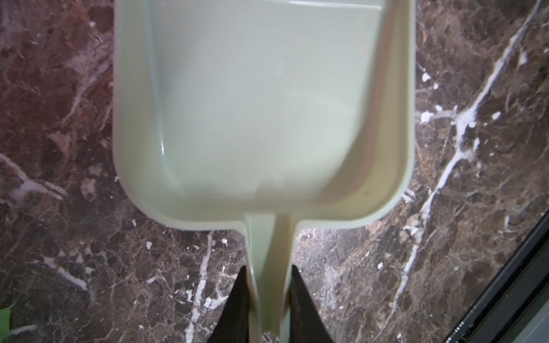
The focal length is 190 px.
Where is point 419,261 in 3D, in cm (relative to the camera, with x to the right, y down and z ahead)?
(13.1, 7.7, 16.7)

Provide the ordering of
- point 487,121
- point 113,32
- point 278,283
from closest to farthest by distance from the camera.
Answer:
1. point 278,283
2. point 113,32
3. point 487,121

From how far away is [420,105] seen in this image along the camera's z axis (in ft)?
0.483

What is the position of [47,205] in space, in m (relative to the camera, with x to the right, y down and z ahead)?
(-0.168, 0.028, 0.145)

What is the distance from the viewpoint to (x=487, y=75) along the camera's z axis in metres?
0.146

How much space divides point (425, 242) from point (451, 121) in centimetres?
9.5

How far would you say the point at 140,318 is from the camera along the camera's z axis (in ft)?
0.536

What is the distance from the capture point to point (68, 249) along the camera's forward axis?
0.496ft

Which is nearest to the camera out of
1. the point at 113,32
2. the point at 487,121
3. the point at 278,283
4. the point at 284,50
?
the point at 278,283

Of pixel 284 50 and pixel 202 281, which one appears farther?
pixel 202 281

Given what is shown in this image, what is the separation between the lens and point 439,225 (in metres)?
0.163

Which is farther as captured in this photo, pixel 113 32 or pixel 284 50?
pixel 113 32

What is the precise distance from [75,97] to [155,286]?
0.483 feet

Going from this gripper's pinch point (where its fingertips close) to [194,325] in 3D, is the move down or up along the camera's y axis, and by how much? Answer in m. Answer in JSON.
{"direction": "down", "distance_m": 0.079}

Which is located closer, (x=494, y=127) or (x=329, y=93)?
(x=329, y=93)

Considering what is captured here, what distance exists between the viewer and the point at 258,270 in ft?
0.252

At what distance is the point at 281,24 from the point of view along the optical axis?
0.321 feet

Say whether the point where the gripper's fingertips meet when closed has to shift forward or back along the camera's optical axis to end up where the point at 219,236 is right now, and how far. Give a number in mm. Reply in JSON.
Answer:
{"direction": "forward", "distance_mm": 61}

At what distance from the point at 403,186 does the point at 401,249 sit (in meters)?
0.129

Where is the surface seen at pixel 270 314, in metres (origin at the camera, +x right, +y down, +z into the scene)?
(0.001, 0.054, 0.074)

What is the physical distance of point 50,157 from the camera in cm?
14.0

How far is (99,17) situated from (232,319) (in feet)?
0.607

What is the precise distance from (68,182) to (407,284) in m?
0.287

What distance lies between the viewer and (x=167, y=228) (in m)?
0.152

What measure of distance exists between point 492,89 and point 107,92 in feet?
0.938

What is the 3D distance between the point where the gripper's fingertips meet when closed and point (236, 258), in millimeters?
73

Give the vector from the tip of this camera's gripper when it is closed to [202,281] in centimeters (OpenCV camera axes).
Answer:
(-5.4, 3.9, 6.7)
